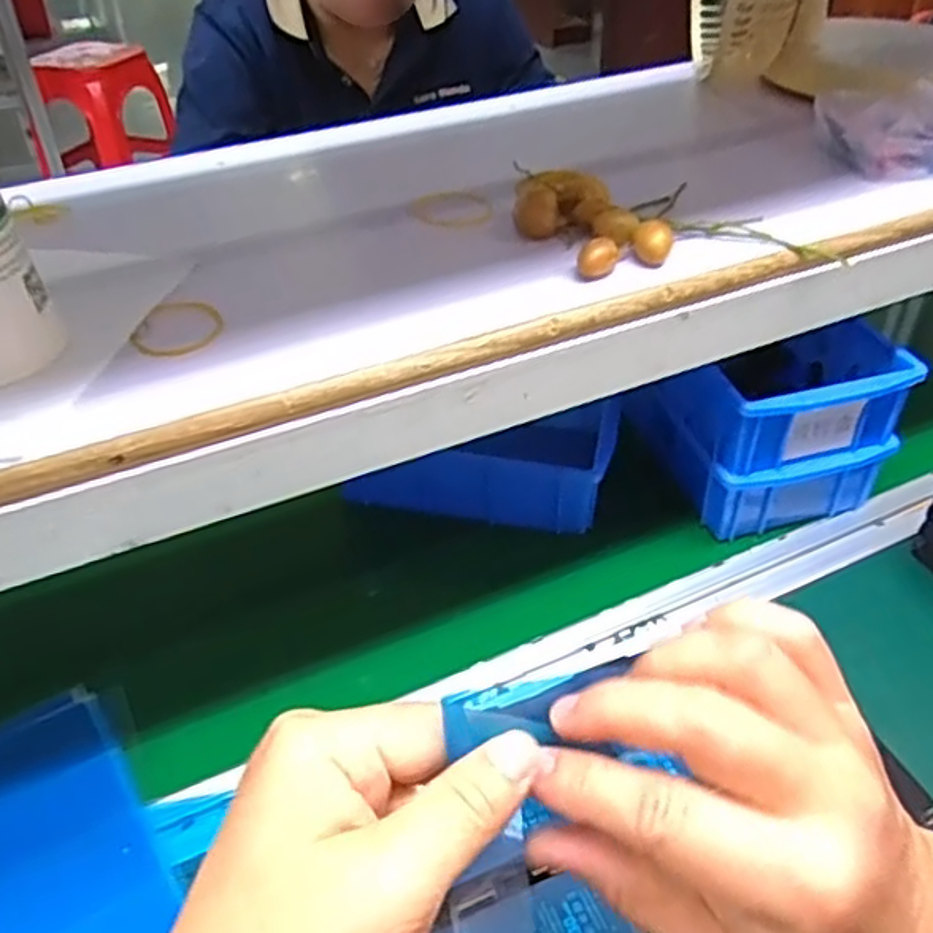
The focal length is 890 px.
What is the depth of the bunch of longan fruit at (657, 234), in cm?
49.9
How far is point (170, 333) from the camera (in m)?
0.413
